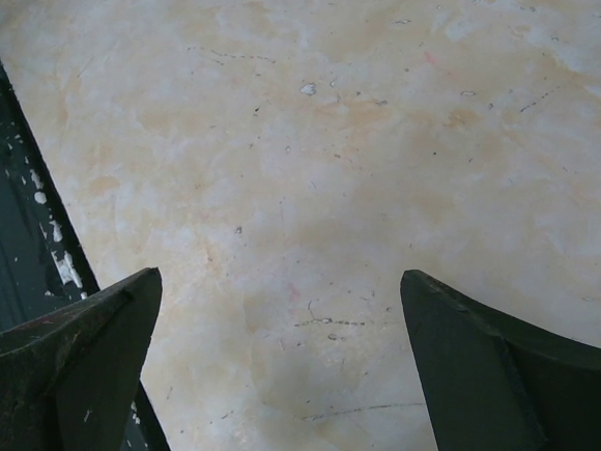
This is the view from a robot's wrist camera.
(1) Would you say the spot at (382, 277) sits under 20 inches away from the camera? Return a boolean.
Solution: true
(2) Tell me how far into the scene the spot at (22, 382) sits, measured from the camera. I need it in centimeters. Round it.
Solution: about 7 centimeters
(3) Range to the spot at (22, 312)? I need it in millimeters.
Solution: about 233 millimeters
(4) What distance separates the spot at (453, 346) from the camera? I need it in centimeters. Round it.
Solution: about 11 centimeters
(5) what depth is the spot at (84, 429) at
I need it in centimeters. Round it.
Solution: about 9 centimeters
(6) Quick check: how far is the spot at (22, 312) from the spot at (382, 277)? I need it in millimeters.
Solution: about 208 millimeters
